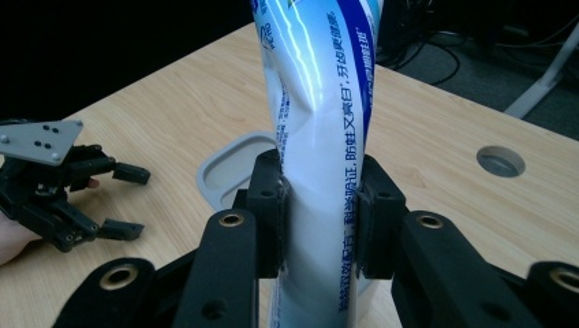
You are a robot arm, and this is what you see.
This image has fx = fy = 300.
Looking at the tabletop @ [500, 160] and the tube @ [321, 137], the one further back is the tabletop.
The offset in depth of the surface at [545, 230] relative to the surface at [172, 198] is -7.4cm.
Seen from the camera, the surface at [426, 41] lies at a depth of 173.4cm.
